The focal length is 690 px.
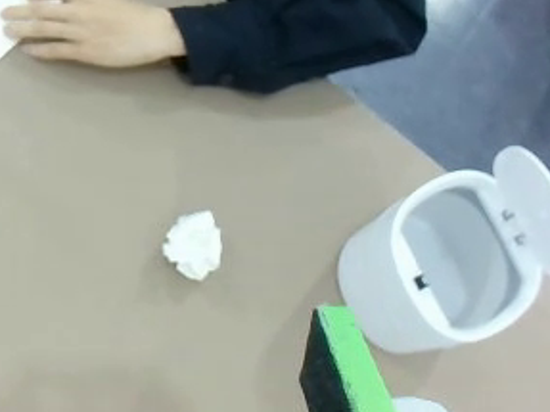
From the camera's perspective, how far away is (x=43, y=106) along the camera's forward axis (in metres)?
0.641

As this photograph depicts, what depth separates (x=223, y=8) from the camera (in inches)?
25.45

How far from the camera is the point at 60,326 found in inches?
23.27

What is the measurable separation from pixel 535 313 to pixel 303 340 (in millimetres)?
262

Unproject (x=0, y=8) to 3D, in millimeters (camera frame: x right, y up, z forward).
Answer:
(-277, 202, 656)

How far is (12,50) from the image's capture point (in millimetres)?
648

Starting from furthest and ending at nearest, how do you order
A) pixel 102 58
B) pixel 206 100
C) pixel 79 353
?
pixel 206 100
pixel 102 58
pixel 79 353

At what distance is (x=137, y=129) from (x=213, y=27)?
0.122m

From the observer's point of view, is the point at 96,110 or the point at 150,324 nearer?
the point at 150,324

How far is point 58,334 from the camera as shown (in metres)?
0.589

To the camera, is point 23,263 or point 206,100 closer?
point 23,263

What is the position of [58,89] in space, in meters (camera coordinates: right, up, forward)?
(-0.209, 0.113, 0.648)

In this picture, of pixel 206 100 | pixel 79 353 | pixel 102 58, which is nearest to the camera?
pixel 79 353

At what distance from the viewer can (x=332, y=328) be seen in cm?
13.0

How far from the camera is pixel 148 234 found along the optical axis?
633mm

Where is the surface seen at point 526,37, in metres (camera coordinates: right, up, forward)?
(0.762, 0.487, 1.964)

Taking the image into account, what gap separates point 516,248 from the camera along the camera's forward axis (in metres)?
0.581

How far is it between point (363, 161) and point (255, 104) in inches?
4.85

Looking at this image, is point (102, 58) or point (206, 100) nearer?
point (102, 58)

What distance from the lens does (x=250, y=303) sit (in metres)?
0.638

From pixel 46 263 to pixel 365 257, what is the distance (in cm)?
28.1

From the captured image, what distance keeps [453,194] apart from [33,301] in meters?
0.381

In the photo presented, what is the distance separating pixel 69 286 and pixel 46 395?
3.95 inches
